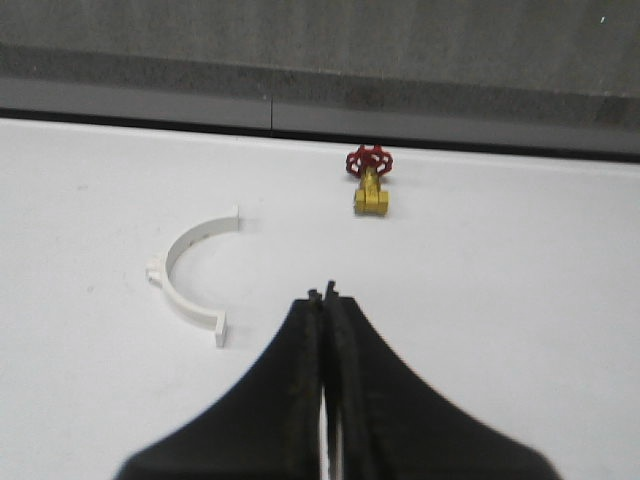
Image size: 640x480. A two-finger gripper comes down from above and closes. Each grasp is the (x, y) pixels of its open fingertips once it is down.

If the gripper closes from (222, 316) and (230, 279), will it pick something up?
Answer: No

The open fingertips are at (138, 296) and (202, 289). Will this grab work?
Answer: Yes

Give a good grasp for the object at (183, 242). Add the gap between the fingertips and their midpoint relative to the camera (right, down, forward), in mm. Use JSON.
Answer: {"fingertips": [[132, 269], [183, 270]], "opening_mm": 43, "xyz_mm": [-143, 46, 432]}

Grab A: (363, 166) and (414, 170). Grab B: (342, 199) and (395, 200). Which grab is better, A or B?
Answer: B

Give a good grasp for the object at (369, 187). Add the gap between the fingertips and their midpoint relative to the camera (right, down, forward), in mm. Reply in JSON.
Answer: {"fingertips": [[349, 184], [388, 188]], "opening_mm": 42, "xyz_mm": [52, -33, 525]}

